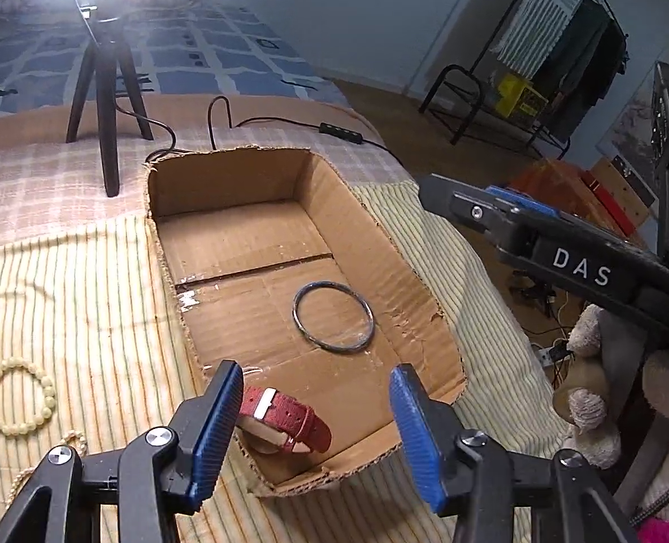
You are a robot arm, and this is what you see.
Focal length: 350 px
Give me the range from the camera to the surface at column 556, row 231. Give it in millimeters. Answer in a sentence.
=> As far as I can tell, the surface at column 556, row 231 is 108 mm from the camera.
What's the range from the camera to the surface at column 290, row 88? Give it in millimeters. Answer in a sentence.
=> The distance between the lens and the surface at column 290, row 88 is 625 mm.
Compute the depth of the surface at column 87, row 310 in camera coordinates. Give it in millimeters. Answer in a sentence.
=> The surface at column 87, row 310 has a depth from the camera of 212 mm.
Hey, which is nearer the camera, the surface at column 74, row 410 or the surface at column 52, row 223? Answer in a sentence.
=> Of the surface at column 74, row 410 and the surface at column 52, row 223, the one in front from the camera's view is the surface at column 74, row 410.
